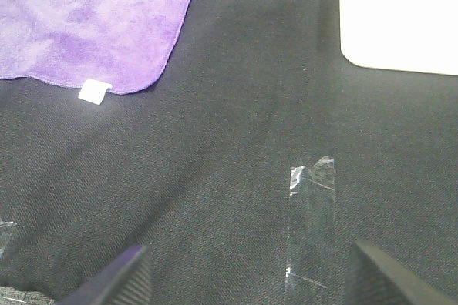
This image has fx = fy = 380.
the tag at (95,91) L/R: left
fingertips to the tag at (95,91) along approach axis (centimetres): 35.7
